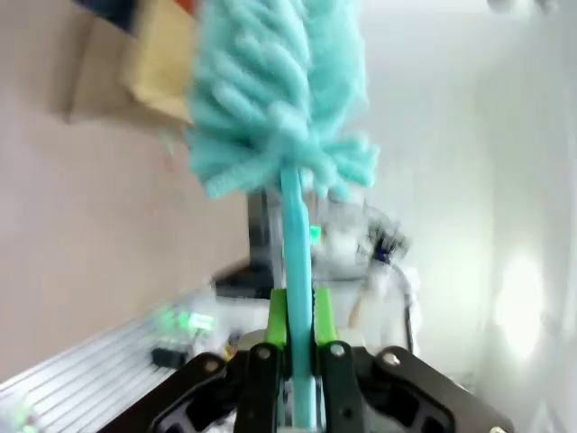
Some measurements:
Looking at the surface at [379, 197] and the surface at [482, 16], the camera sits closer to the surface at [482, 16].
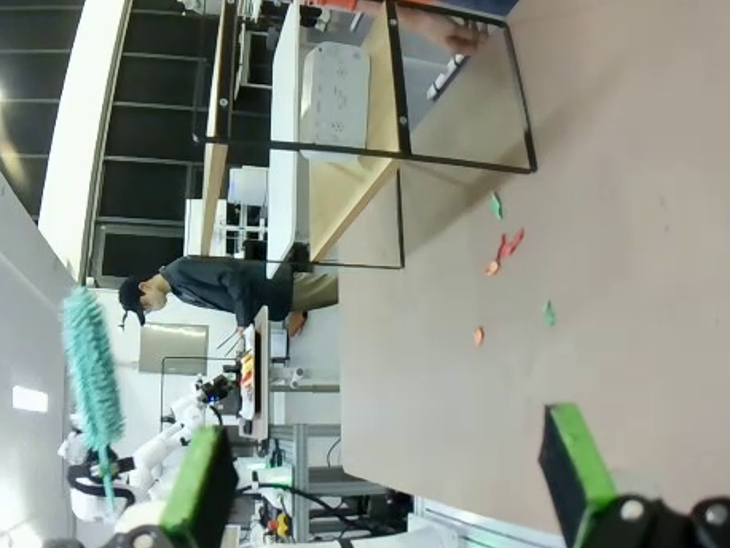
Looking at the surface at [266, 391] and the surface at [682, 332], the camera sits closer to the surface at [682, 332].
